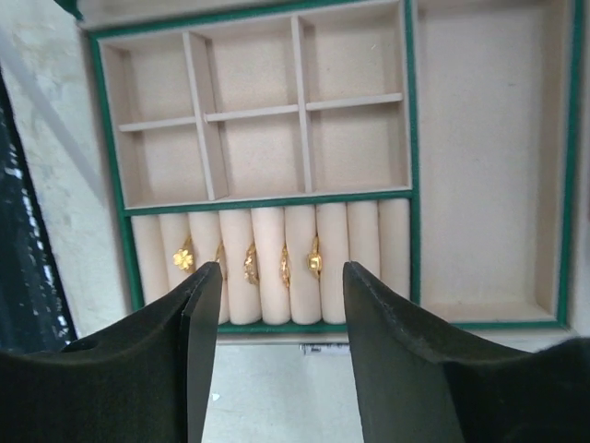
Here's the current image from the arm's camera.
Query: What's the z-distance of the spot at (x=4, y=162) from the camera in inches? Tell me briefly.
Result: Estimated at 10.5 inches.
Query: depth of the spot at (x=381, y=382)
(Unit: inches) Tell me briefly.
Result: 3.6 inches, roughly.
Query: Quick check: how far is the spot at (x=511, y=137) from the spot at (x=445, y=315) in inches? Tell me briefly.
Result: Looks like 3.6 inches.
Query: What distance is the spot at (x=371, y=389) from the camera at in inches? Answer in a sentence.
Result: That's 4.0 inches.
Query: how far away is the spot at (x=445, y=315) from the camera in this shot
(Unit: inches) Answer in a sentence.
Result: The depth is 7.8 inches.
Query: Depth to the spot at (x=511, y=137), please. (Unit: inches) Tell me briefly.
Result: Roughly 7.5 inches.
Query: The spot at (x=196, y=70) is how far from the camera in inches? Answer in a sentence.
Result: I'd estimate 7.5 inches.
